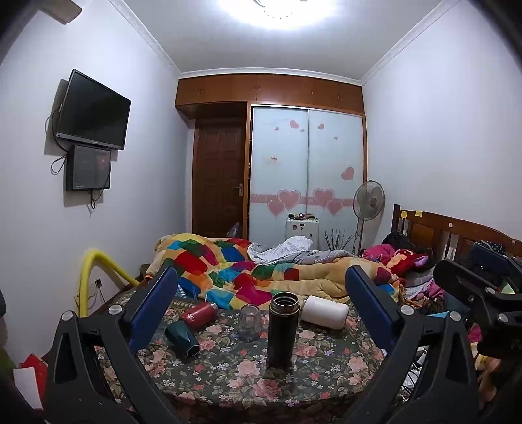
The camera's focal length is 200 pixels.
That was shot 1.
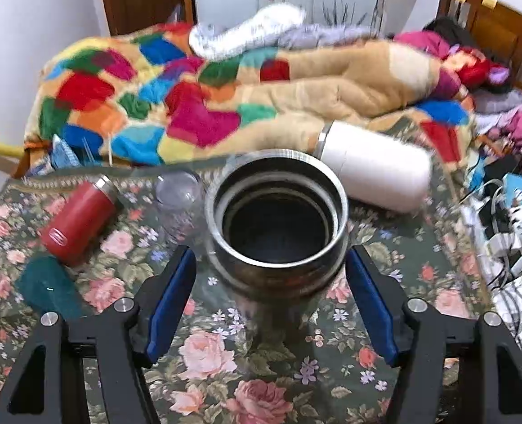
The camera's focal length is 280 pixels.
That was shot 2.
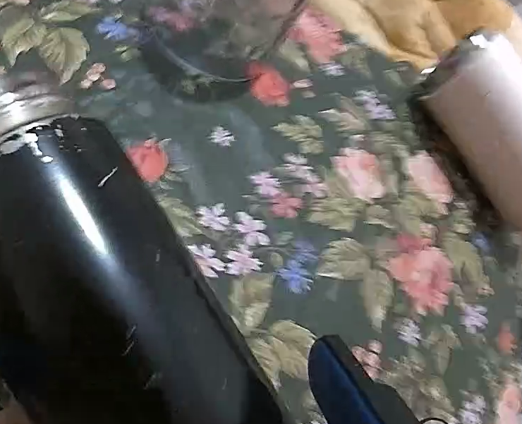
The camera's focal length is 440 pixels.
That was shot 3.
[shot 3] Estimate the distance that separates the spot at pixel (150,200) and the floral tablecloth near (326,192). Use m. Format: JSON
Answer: {"value_m": 0.129}
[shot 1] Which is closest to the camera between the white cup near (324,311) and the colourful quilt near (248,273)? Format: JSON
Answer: {"value": "white cup"}
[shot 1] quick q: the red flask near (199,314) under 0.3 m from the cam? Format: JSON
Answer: {"value": false}
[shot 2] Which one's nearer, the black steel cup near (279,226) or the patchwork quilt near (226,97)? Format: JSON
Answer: {"value": "black steel cup"}
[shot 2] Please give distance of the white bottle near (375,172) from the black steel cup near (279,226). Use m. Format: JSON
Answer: {"value_m": 0.198}
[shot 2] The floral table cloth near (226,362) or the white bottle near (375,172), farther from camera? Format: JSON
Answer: {"value": "white bottle"}
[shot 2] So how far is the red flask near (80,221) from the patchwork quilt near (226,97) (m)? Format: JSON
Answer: {"value_m": 0.487}
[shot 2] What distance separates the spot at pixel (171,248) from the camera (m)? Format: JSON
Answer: {"value_m": 0.322}
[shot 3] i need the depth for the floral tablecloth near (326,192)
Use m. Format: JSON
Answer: {"value_m": 0.221}
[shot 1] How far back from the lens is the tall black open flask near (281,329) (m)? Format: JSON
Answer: {"value_m": 0.356}
